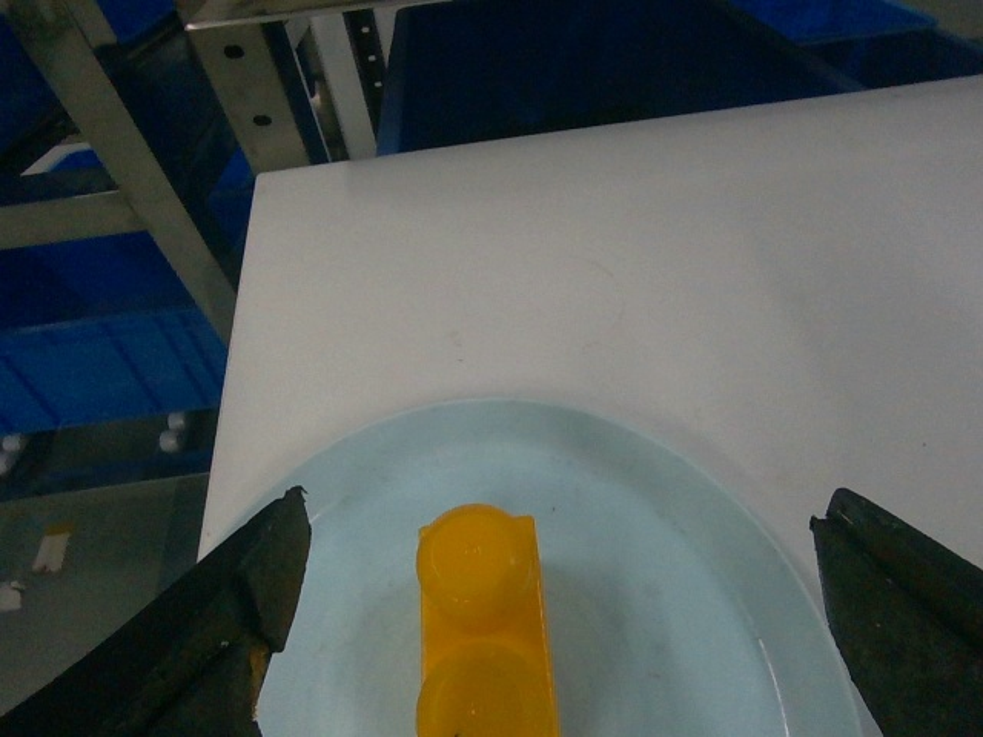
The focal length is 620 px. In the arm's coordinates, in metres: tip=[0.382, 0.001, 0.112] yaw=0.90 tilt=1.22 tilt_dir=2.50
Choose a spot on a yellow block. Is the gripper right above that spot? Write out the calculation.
Yellow block: pixel (479, 624)
Spot straight below the gripper: (566, 676)
Gap right in the image ≈ -0.019 m
Gap up in the image ≈ -0.001 m
Image right, in the arm's axes = (cos(yaw), sin(yaw)) = (cos(0.90), sin(0.90)) = (0.622, 0.783)
Image up, in the arm's axes = (-sin(yaw), cos(yaw)) = (-0.783, 0.622)
Move = gap right × image right + gap up × image up = -0.019 × (0.622, 0.783) + (-0.001) × (-0.783, 0.622) = (-0.011, -0.015) m
New position = tip + move = (0.382, 0.001) + (-0.011, -0.015) = (0.371, -0.014) m
Distance to move = √((-0.011)² + (-0.015)²) = 0.019 m
Lined up (within 0.02 m)? 0.019 < 0.02, so yes
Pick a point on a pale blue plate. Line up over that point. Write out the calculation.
Pale blue plate: pixel (647, 522)
Spot straight below the gripper: (566, 676)
Gap right in the image ≈ 0.029 m
Gap up in the image ≈ 0.044 m
Image right, in the arm's axes = (cos(yaw), sin(yaw)) = (cos(0.90), sin(0.90)) = (0.622, 0.783)
Image up, in the arm's axes = (-sin(yaw), cos(yaw)) = (-0.783, 0.622)
Move = gap right × image right + gap up × image up = 0.029 × (0.622, 0.783) + 0.044 × (-0.783, 0.622) = (-0.016, 0.050) m
New position = tip + move = (0.382, 0.001) + (-0.016, 0.050) = (0.366, 0.051) m
Distance to move = √((-0.016)² + 0.050²) = 0.052 m
Already lined up (within 0.02 m)? 0.052 ≥ 0.02, so no
